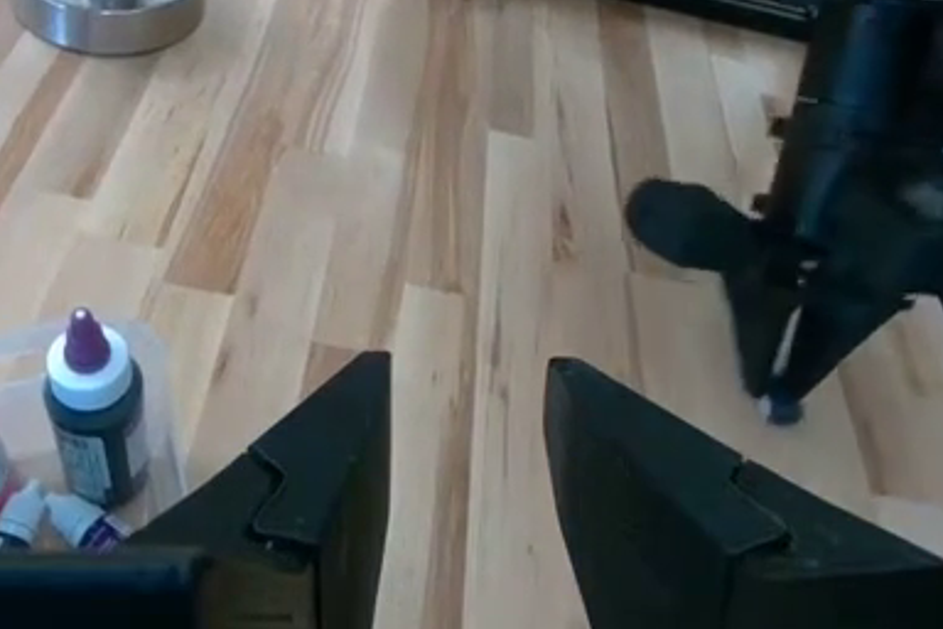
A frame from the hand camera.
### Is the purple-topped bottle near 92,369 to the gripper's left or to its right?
left

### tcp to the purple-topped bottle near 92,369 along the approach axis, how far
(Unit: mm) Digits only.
151

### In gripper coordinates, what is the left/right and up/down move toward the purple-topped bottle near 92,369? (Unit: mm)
left by 122 and down by 76

